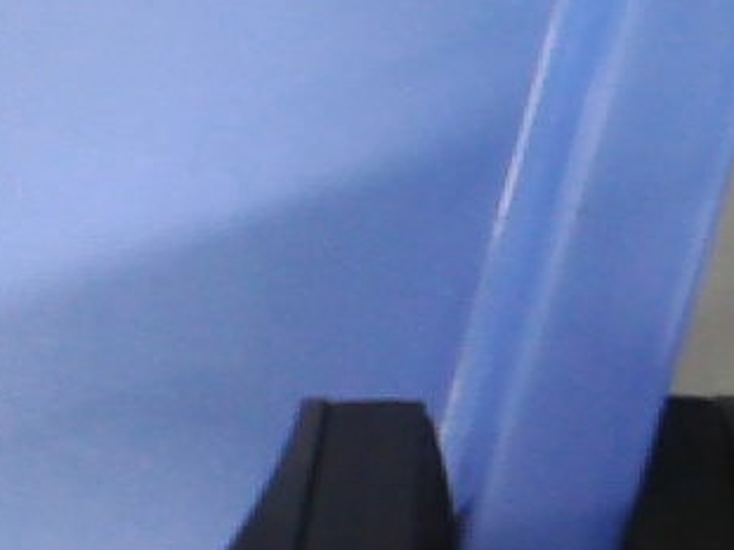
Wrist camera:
the spot at <180, 400> camera range (cm): 18
line length the spot at <633, 8> to the spot at <536, 31> (cm): 6
the spot at <643, 499> range from camera (cm): 10
front-most of the spot at <470, 133>, the spot at <612, 29>: spot at <612, 29>
the spot at <633, 8> depth (from camera) (cm): 11
the spot at <536, 31> depth value (cm): 17
depth to the spot at <369, 338> (cm): 17
line length the spot at <369, 338> to the spot at <612, 29> (cm): 8
